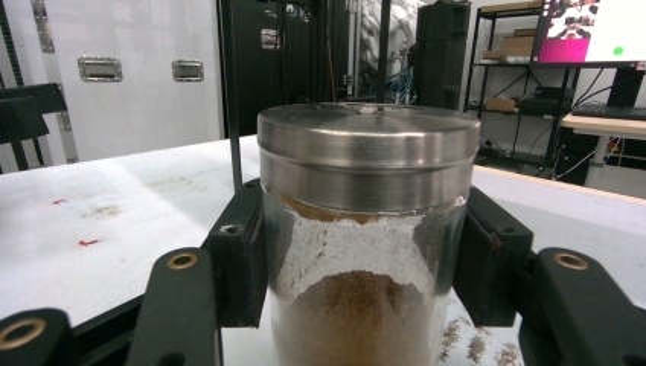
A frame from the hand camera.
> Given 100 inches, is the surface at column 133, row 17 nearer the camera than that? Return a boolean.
True
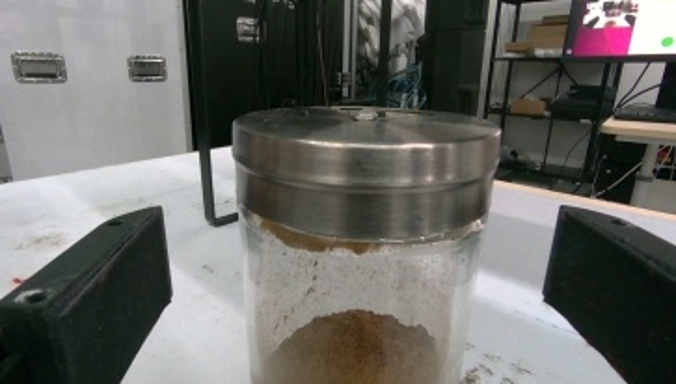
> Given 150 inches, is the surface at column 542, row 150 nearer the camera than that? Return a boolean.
True
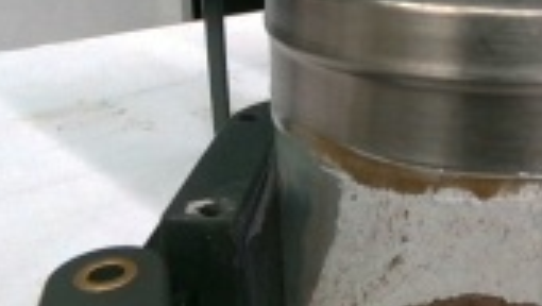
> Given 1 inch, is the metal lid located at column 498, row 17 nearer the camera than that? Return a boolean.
False
